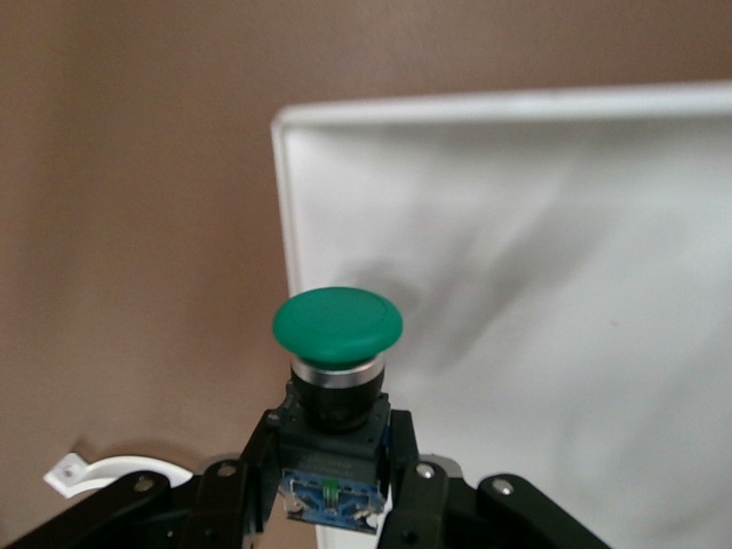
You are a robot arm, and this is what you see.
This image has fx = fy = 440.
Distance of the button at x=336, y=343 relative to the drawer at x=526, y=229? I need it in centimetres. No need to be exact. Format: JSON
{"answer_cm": 16}
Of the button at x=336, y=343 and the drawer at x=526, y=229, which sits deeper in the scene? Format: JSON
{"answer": "drawer"}
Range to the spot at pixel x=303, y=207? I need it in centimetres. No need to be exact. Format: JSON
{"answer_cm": 26}
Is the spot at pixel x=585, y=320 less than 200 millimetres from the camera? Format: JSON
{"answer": false}
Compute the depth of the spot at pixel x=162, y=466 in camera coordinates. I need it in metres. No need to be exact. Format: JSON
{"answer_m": 0.35}
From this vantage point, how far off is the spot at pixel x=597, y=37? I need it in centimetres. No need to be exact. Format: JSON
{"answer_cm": 21}
